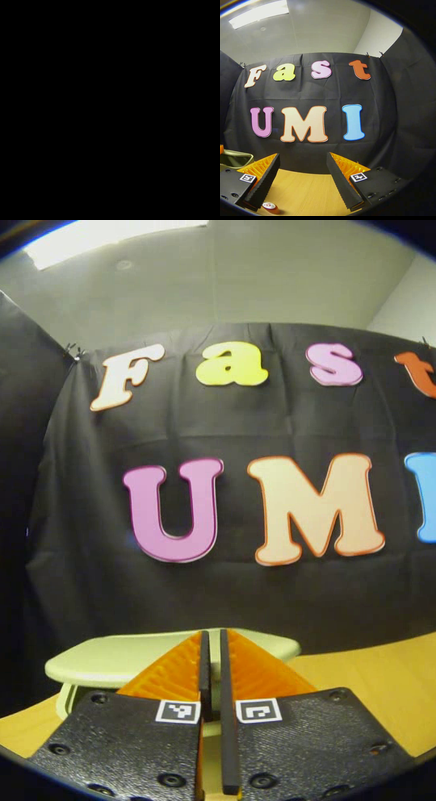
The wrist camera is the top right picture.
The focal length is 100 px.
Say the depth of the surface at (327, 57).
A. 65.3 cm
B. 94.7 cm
B
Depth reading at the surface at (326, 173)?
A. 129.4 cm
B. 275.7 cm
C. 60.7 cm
C
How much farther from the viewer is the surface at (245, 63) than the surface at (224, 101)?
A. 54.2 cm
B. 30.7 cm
B
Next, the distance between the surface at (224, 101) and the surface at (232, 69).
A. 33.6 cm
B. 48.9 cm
B
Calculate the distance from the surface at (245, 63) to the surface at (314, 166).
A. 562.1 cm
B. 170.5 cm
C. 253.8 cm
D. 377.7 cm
B
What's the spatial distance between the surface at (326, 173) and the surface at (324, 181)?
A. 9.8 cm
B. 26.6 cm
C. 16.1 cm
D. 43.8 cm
A
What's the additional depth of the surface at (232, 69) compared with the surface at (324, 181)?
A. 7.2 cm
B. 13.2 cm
B
